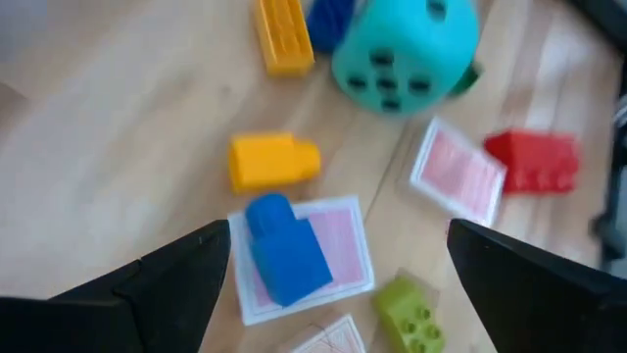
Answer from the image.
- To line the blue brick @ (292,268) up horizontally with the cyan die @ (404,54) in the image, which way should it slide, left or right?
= right
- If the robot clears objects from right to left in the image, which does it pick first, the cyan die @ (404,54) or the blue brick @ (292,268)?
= the cyan die
